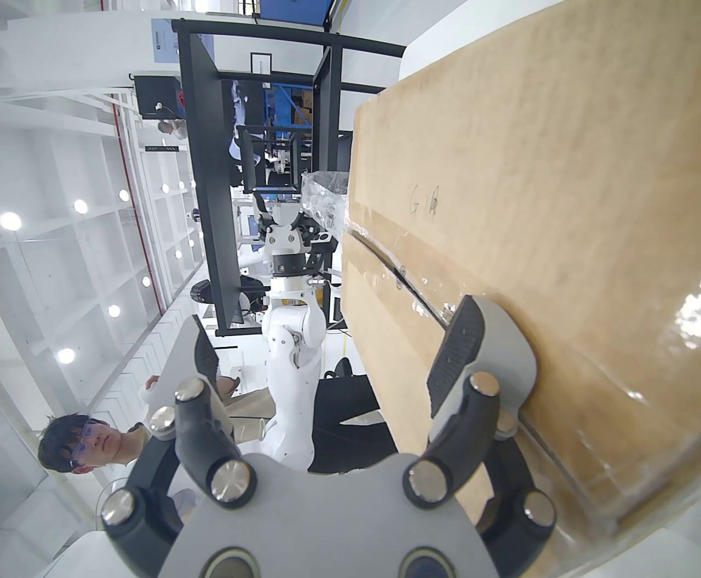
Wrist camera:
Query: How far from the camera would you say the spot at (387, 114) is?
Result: It's 19.5 centimeters away.
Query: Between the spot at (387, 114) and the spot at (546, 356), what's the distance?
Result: My estimate is 19.2 centimeters.
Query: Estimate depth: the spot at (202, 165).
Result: Roughly 62.8 centimeters.
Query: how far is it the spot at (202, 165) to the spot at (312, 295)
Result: Just about 45.8 centimeters.
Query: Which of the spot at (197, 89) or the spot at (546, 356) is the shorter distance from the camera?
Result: That would be the spot at (546, 356).
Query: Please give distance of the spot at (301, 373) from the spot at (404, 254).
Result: Estimated: 34.5 centimeters.
